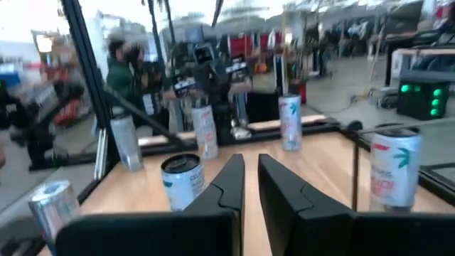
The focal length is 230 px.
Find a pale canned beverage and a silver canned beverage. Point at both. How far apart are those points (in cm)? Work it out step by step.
Pale canned beverage: pixel (182, 168), depth ~ 29.7 cm
Silver canned beverage: pixel (122, 124), depth ~ 61.6 cm
Gap in the image plane ~ 22.9 cm
Depth gap = 61.6 - 29.7 = 31.9 cm
Distance = sqrt(gap in the image plane**2 + depth gap**2) = sqrt(22.9**2 + 31.9**2) = 39.3 cm
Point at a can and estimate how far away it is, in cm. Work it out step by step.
Position in the image: (289, 99)
Opposite edges: (289, 94), (291, 150)
Size in pixels = sqrt((291 - 289)**2 + (150 - 94)**2) = 56 px
Real size ~ 15.8 cm
Distance from the camera = focal length * real size / size in pixels = 230 * 15.8 / 56 = 64.9 cm
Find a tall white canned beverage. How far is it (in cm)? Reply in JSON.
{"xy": [395, 145], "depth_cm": 30.8}
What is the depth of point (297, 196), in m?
0.067
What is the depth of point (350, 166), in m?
0.543
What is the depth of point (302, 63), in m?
4.588
